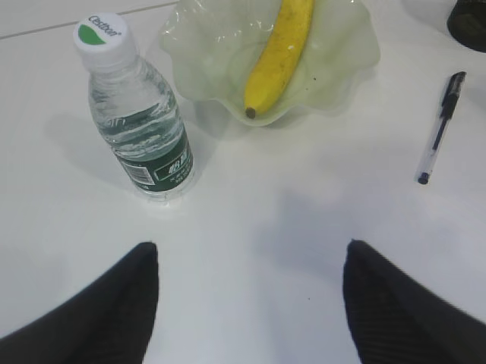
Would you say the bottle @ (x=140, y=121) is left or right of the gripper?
left
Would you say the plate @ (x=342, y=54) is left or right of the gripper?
right
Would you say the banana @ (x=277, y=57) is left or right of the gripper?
right
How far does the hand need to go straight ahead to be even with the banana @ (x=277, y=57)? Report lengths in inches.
12 in
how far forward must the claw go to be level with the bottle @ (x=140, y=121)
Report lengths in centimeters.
14 cm
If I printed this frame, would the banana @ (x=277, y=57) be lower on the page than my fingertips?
no
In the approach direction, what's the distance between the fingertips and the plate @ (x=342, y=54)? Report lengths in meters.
0.32 m
